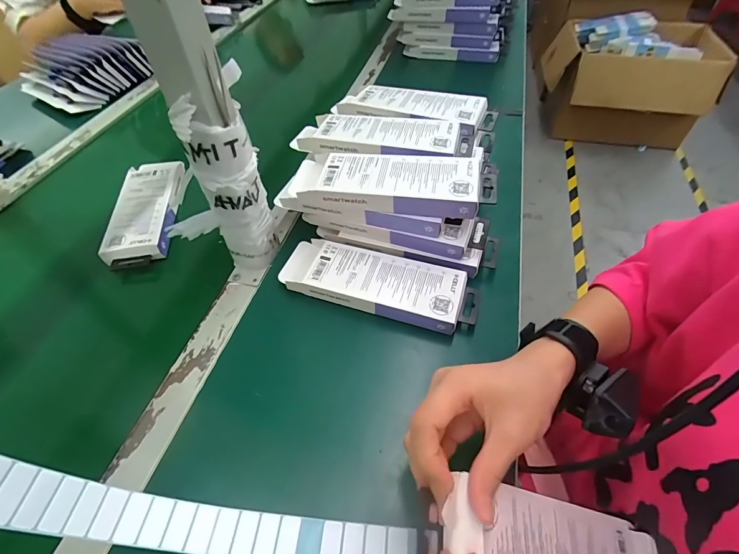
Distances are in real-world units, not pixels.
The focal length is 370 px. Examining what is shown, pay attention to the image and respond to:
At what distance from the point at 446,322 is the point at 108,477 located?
0.334 m

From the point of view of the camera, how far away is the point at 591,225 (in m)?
1.499

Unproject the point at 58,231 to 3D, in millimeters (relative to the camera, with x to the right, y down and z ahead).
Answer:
(-533, -77, 637)

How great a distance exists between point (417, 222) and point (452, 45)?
612mm

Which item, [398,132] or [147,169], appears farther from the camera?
[147,169]

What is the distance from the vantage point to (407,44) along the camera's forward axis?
2.750 feet

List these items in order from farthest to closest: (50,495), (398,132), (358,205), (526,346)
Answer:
(398,132), (358,205), (526,346), (50,495)

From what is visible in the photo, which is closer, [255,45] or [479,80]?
[479,80]

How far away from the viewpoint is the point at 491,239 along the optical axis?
456 mm

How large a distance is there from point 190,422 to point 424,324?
0.244m

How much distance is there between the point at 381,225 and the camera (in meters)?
0.425

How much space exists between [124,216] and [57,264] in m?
0.302

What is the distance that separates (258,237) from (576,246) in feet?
4.501

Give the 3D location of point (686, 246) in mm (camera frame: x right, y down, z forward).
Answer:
(239, -23, 279)

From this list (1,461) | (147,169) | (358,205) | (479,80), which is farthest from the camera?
(479,80)

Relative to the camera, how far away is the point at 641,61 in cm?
142.1

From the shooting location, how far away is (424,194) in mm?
384

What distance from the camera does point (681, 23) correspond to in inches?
62.04

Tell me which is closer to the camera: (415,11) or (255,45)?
(415,11)

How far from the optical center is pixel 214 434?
34.4 cm

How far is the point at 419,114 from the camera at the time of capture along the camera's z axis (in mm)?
494

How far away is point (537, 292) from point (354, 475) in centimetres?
119.0

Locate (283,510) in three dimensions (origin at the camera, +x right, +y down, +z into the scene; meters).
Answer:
(-0.070, 0.191, 0.303)
